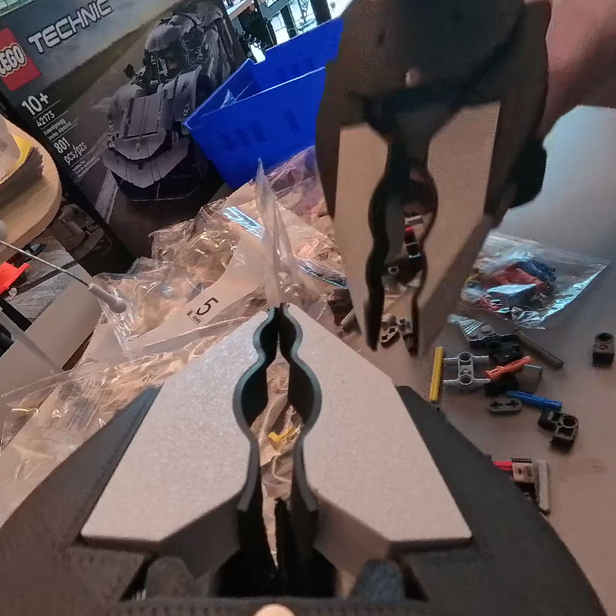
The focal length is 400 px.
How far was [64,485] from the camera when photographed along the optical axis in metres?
0.07

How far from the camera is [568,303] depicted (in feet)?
0.81

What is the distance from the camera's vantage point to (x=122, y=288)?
371mm

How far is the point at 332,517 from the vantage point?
0.06 metres

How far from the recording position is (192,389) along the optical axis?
91mm

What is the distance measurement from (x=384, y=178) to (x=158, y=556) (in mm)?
174

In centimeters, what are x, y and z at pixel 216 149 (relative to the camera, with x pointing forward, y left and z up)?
(54.2, 12.2, 20.0)

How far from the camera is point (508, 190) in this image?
17.1 centimetres

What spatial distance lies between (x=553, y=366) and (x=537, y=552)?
0.620 feet

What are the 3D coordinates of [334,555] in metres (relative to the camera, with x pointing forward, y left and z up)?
(0.068, -0.005, -0.044)

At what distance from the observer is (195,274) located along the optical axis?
385 mm

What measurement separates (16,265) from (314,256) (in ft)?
11.38

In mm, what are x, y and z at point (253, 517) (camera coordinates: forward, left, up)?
(70, 10, -39)

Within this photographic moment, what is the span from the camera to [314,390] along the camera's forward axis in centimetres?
9.3

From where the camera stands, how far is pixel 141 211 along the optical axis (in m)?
0.50
